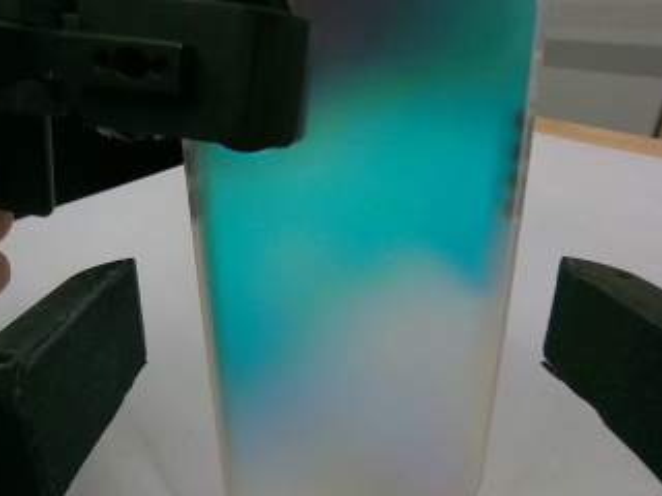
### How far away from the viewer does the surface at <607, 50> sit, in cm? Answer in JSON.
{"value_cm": 126}

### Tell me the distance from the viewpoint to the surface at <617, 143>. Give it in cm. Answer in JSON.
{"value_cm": 45}

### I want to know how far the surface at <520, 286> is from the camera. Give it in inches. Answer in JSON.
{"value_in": 10}

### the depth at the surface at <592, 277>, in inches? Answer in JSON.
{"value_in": 4}

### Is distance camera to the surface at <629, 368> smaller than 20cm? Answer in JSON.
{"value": true}

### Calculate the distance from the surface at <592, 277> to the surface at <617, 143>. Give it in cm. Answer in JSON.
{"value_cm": 43}

